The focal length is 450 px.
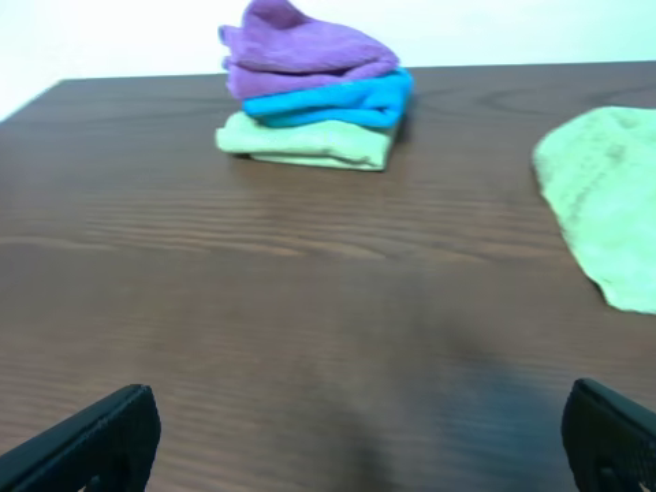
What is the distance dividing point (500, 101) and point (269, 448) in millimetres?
417

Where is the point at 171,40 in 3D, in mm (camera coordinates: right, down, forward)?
(-218, -287, 629)

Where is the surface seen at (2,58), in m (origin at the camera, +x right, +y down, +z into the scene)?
(-0.499, -0.289, 0.703)

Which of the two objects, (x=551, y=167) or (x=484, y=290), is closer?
(x=484, y=290)

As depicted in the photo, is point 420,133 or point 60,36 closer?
point 420,133

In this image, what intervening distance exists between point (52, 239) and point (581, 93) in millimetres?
537

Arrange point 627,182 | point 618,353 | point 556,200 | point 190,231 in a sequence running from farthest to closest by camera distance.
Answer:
point 190,231, point 556,200, point 627,182, point 618,353

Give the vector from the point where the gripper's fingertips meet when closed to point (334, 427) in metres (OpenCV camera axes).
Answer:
(-0.001, 0.062, 0.141)

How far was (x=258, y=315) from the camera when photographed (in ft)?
0.976

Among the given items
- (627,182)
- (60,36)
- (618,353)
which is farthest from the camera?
(60,36)

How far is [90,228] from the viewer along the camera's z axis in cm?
38.8

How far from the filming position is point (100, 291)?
1.086 feet

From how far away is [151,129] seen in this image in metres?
0.512

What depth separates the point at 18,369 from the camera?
28.9cm

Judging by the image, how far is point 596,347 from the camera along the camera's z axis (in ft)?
0.813

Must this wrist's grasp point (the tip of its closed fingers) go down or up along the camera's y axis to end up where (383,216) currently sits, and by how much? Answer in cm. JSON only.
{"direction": "up", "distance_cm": 5.7}

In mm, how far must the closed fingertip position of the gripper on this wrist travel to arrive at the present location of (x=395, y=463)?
146

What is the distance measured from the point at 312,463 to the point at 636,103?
18.41 inches

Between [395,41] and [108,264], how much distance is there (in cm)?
44.4

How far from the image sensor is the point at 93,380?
275 millimetres

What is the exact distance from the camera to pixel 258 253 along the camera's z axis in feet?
1.115

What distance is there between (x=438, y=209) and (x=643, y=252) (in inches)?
5.63

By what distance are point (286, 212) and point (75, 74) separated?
0.532 meters

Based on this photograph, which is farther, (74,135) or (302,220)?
(74,135)

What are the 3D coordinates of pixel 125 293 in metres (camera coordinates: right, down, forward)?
(-0.146, 0.034, 0.327)

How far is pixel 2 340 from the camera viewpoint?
12.15 inches

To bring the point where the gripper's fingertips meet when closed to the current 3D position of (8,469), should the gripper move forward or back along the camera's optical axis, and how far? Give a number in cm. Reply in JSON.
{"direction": "back", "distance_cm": 3.0}
